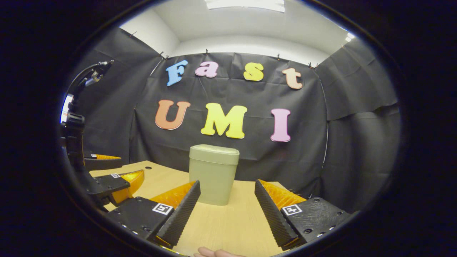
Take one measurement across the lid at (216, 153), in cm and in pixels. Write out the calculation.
Physical size ≈ 19.1 cm
Edge pixels: (189, 150), (238, 157)
Apparent size = √((238 - 189)² + (157 - 150)²) = 49 px
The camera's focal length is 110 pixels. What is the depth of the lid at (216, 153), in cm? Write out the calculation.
Depth = focal length × physical size / apparent size = 110 × 19.1 / 49 = 42.9 cm
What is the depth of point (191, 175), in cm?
41.6
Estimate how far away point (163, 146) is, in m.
0.84
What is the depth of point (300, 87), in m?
0.84
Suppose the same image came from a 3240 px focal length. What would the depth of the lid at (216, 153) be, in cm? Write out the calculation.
Depth = focal length × physical size / apparent size = 3240 × 19.1 / 49 = 1262.9 cm
